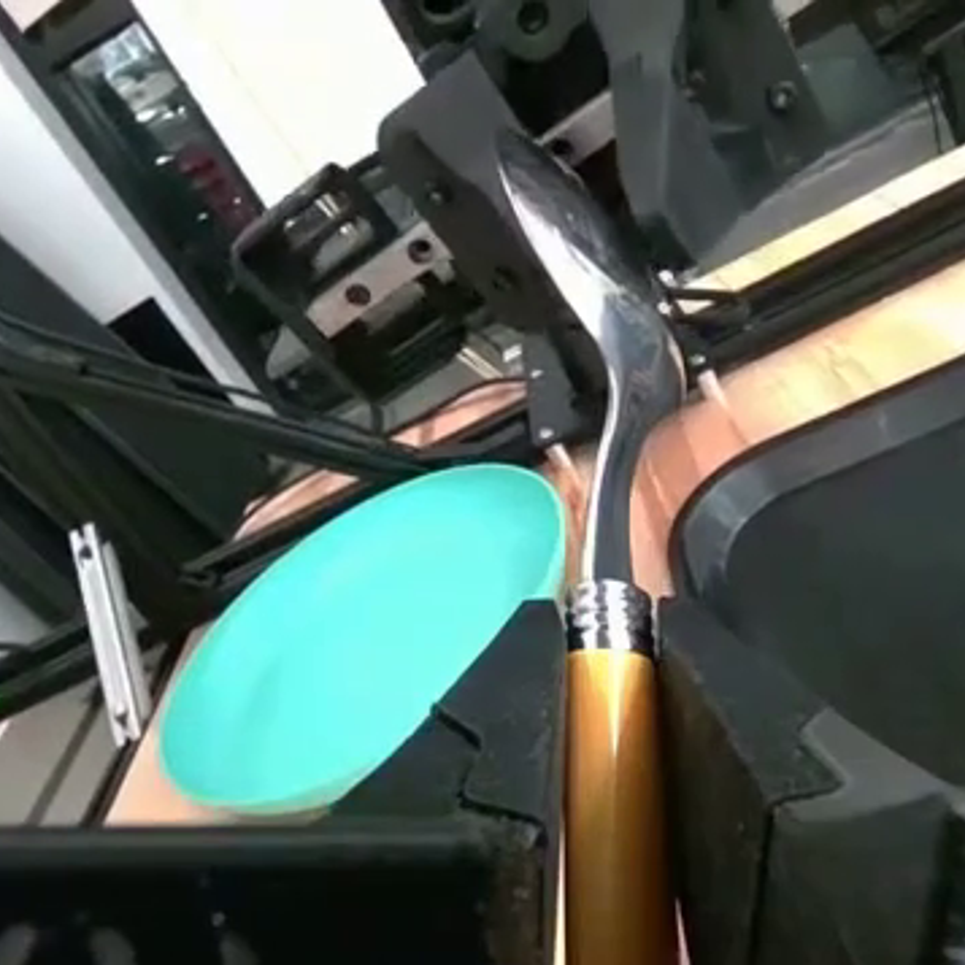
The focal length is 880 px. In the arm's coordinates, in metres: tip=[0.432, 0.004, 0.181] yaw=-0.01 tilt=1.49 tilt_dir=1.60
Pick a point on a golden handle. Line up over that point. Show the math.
Golden handle: pixel (609, 709)
Where the gripper would land: (602, 634)
Error right in the image ~ 0.001 m
Error up in the image ~ -0.018 m
Image right, in the arm's axes = (cos(yaw), sin(yaw)) = (cos(-0.01), sin(-0.01)) = (1.000, -0.010)
Image up, in the arm's axes = (-sin(yaw), cos(yaw)) = (0.010, 1.000)
Move = error right * image right + error up * image up = 0.001 * (1.000, -0.010) + (-0.018) * (0.010, 1.000) = (0.001, -0.018) m
Target = tip + move = (0.432, 0.004) + (0.001, -0.018) = (0.433, -0.014) m
Distance to move = sqrt(0.001**2 + (-0.018)**2) = 0.018 m
Lined up already (within 0.02 m)? 0.018 < 0.02, so yes
